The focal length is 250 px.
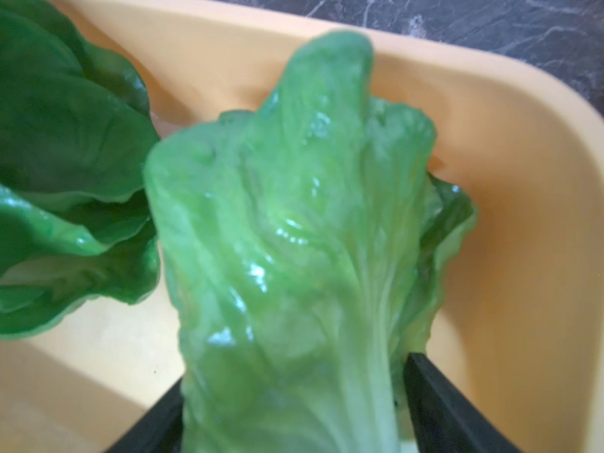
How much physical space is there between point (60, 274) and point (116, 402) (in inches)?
4.33

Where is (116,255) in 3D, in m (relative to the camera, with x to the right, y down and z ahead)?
(-0.079, 0.012, 0.112)

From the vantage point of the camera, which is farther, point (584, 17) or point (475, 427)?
point (584, 17)

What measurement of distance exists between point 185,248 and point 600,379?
113 millimetres

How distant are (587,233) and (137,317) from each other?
218mm

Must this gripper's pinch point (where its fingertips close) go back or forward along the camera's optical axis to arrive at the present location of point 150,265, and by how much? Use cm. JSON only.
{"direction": "forward", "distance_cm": 2.4}

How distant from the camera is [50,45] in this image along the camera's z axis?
0.099 meters

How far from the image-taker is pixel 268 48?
9.8 cm

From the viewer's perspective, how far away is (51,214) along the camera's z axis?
0.290ft

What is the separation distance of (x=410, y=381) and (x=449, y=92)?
0.093m

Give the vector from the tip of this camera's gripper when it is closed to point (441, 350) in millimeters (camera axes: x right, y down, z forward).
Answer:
(67, 8, 30)

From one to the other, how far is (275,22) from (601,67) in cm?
18.3

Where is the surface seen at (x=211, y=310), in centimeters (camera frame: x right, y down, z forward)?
(-2.2, 1.9, 6.2)

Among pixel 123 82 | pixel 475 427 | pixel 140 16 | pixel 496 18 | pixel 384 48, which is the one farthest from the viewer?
pixel 496 18

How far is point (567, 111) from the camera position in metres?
0.071

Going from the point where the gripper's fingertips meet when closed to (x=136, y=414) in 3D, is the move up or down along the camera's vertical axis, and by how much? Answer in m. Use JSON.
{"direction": "down", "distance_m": 0.057}

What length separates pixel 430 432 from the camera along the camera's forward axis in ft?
0.251

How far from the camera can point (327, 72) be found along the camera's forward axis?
0.067 meters

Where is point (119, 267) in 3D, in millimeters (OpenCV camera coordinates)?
(-79, 16, 112)

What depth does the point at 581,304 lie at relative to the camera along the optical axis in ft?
0.233

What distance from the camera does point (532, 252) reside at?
0.090 metres

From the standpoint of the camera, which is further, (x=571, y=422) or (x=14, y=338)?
(x=14, y=338)

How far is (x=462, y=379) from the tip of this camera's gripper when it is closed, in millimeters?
80

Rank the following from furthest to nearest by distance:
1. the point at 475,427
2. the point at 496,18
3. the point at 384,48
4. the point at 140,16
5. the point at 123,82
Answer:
the point at 496,18
the point at 123,82
the point at 140,16
the point at 384,48
the point at 475,427

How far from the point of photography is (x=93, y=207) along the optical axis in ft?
0.348

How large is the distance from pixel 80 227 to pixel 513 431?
0.541 feet

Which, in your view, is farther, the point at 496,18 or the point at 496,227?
the point at 496,18
